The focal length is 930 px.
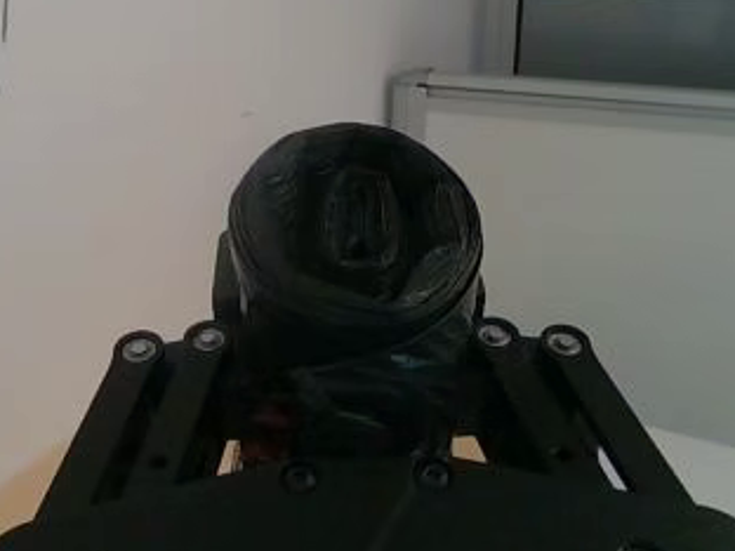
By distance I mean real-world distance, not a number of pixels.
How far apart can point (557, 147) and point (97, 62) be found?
47.4cm

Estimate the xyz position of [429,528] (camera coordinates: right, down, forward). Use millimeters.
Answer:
(7, 30, 116)

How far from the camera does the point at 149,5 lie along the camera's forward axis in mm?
464

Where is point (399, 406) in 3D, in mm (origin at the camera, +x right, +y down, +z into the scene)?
(5, 20, 150)

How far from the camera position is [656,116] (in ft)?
2.542

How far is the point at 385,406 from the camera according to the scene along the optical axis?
0.150 meters

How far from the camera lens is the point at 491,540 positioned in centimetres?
11.4

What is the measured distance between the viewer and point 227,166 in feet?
1.916

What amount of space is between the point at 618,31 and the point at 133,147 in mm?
733

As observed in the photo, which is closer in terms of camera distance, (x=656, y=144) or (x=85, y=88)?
(x=85, y=88)

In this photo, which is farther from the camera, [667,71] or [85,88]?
[667,71]

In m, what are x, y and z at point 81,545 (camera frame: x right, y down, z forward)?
(-0.034, 0.032, 0.112)

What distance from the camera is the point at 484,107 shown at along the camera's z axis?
0.820 metres

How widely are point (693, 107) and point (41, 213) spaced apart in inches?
21.32

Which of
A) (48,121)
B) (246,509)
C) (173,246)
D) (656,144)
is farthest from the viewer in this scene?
(656,144)

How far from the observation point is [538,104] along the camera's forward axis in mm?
804

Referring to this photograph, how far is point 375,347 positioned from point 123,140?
0.368 m

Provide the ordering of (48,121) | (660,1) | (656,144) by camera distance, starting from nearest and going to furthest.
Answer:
(48,121), (656,144), (660,1)

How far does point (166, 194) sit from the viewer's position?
533 millimetres

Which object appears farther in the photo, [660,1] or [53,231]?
[660,1]

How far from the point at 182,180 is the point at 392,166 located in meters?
0.406

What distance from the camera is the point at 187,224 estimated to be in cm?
56.2
